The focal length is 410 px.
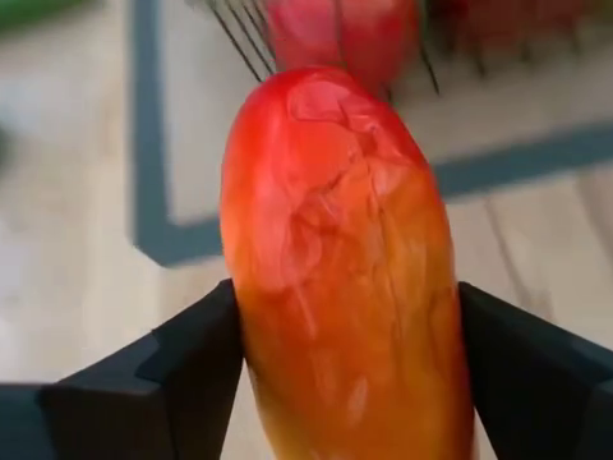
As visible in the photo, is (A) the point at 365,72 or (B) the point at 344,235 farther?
(A) the point at 365,72

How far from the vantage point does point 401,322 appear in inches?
3.31

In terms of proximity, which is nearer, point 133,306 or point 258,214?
point 258,214

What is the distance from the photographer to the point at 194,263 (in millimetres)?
239

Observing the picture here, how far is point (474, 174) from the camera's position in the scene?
0.228 meters

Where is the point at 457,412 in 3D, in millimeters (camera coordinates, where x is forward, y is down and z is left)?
(86, 38, -32)

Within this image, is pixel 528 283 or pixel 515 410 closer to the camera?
pixel 515 410

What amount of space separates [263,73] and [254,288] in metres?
0.226

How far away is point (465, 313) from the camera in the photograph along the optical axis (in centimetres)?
9.5

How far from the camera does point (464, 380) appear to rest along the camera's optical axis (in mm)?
89

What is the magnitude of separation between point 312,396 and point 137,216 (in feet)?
0.686

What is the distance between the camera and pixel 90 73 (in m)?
0.313

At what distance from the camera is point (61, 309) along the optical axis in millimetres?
245

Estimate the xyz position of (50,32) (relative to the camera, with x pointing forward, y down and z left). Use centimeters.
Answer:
(33.9, -16.2, 21.0)

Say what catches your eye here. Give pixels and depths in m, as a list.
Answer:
- red-and-orange mango (339, 243): 0.085 m

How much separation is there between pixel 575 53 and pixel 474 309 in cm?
23.0

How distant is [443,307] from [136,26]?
0.334 metres

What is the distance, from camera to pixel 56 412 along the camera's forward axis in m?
0.040
